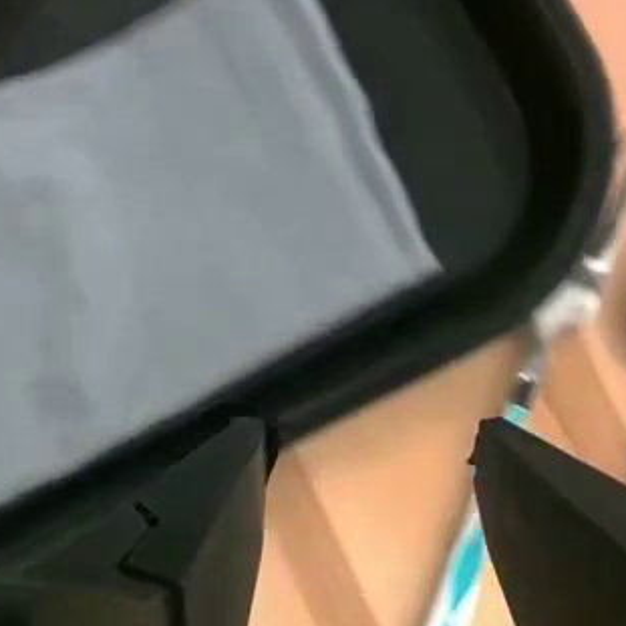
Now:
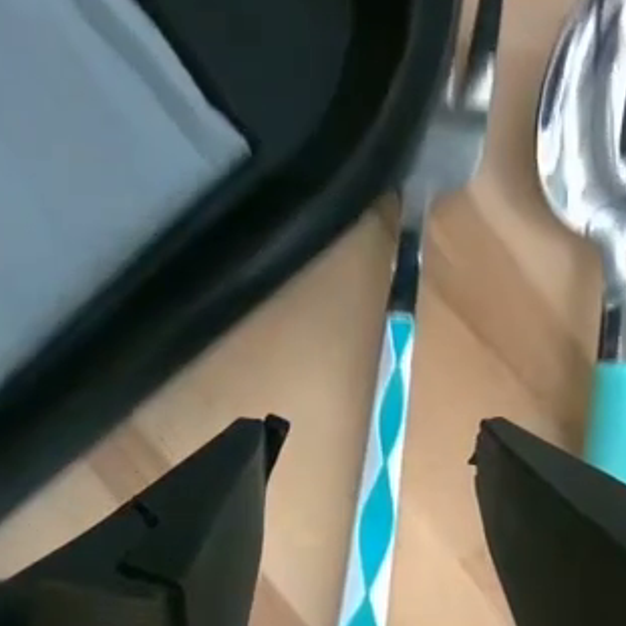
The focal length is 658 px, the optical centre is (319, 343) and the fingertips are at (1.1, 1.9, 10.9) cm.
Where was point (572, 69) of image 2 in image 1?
out of view
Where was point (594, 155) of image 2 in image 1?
out of view
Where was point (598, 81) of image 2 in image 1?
out of view
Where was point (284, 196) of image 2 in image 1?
[462, 306]
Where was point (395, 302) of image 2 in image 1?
[515, 401]
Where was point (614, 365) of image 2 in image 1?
out of view
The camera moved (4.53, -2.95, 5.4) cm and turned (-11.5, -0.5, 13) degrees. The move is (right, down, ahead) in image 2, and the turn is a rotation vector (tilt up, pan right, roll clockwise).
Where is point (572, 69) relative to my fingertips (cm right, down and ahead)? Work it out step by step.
Match in image 1: out of view, so can't triangulate
Estimated depth ≈ 13.7 cm
Right of the camera = (x − centre x) × depth ÷ focal length = (572 − 319) × 13.7 ÷ 658 = 5.3 cm
Down from the camera = (y − centre y) × depth ÷ focal length = (69 − 343) × 13.7 ÷ 658 = -5.7 cm
From the fingertips = (right, down, depth) − fingertips = (5.3, -5.7, 13.7) − (1.1, 1.9, 10.9) = (4.2, -7.6, 2.8) cm
If I closed now, would that point be between the fingertips? no
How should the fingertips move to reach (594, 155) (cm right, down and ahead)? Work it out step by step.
Match in image 1: out of view, so can't triangulate
Estimated depth ≈ 13.9 cm
Right of the camera = (x − centre x) × depth ÷ focal length = (594 − 319) × 13.9 ÷ 658 = 5.8 cm
Down from the camera = (y − centre y) × depth ÷ focal length = (155 − 343) × 13.9 ÷ 658 = -4.0 cm
From the fingertips = (right, down, depth) − fingertips = (5.8, -4.0, 13.9) − (1.1, 1.9, 10.9) = (4.7, -5.9, 3.0) cm
If I closed now, would that point be between the fingertips? no
